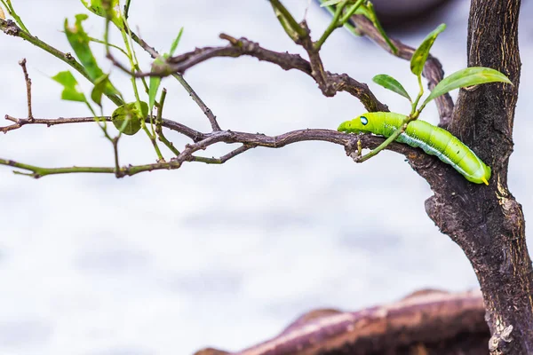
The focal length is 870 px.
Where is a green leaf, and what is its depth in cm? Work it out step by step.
Position in the image: (466, 80)
Endpoints: (424, 101), (501, 73)
Span in the image = sqrt((501 - 424)^2 + (101 - 73)^2) = 82 px
Physical span ≈ 3.9 cm
Distance from the camera = focal length * physical span / span in the image = 870 * 3.9 / 82 = 41.4 cm
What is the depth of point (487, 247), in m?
0.513
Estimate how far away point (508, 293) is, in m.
0.523
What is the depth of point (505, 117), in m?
0.500
